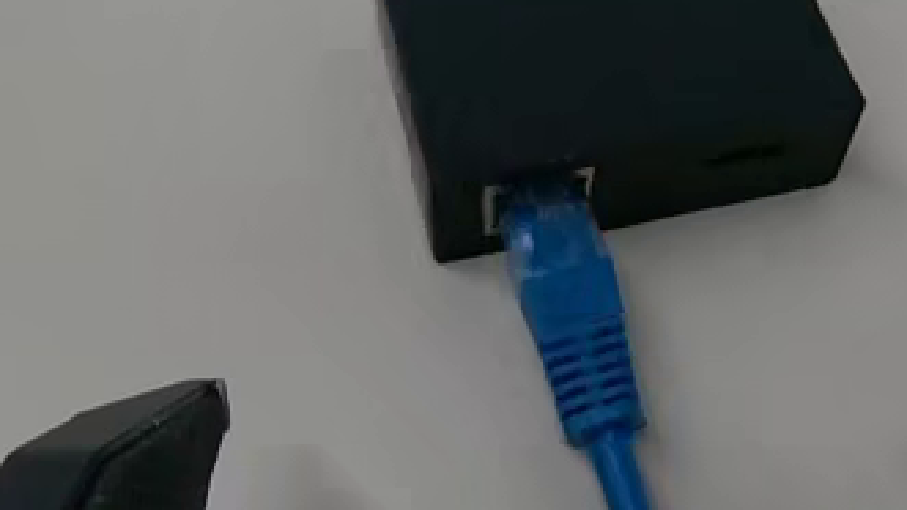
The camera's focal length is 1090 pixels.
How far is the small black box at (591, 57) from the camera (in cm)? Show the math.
Physical size ≈ 5.1 cm
Endpoints: (397, 97), (816, 12)
Size in the image = √((816 - 397)² + (97 - 12)²) = 428 px
Depth = focal length · physical size / size in the image = 1090 · 5.1 / 428 = 13.0 cm
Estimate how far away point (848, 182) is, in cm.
13.8
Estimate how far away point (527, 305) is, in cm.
11.9
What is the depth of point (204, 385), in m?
0.095
